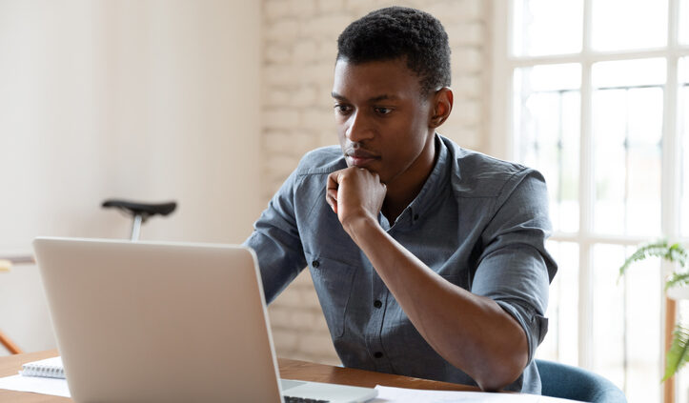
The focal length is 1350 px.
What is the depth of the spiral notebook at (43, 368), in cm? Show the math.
Endpoints: (20, 372), (65, 375)
Actual size ≈ 5.9 cm
Size in pixels = √((65 − 20)² + (375 − 372)²) = 45 px
Distance from the camera = focal length × actual size ÷ size in pixels = 1350 × 5.9 ÷ 45 = 177.0 cm
